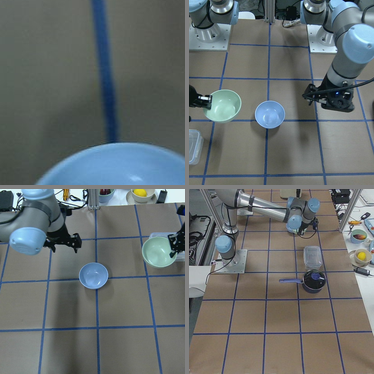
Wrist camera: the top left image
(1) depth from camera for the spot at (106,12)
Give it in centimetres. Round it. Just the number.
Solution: 32
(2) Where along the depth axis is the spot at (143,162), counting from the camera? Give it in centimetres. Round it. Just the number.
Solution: 31
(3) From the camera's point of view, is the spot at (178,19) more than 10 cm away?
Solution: yes
